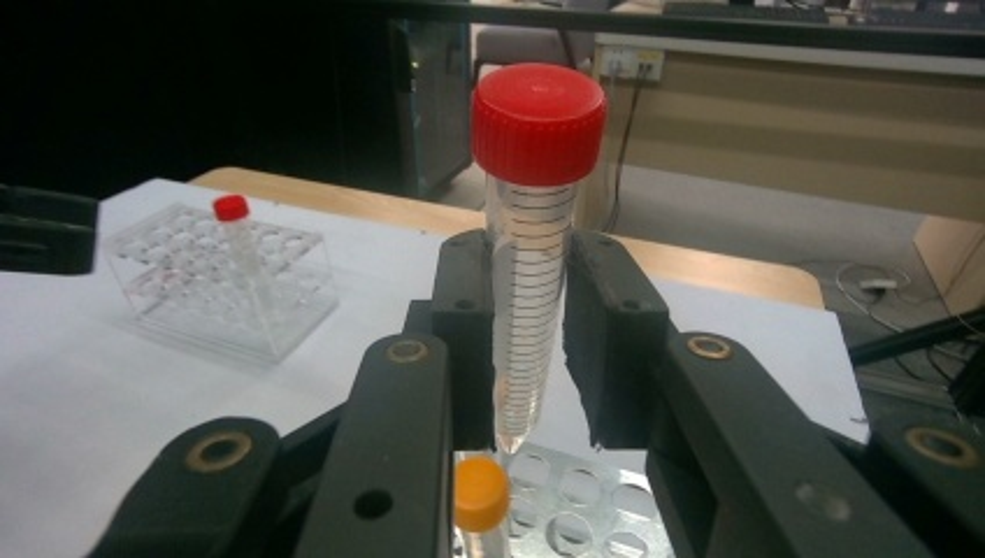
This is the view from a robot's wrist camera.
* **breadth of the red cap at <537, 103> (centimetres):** 2
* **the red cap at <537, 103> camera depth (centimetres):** 7
